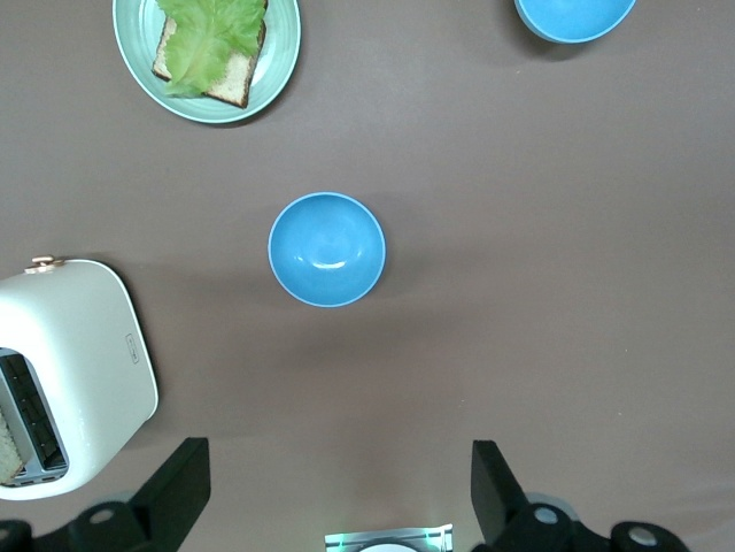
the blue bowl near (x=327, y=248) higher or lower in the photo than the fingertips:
higher
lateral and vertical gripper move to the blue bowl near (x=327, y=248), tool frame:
44 mm to the left, 67 mm up
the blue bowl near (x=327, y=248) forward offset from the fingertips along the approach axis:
393 mm
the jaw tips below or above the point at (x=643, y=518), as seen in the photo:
above
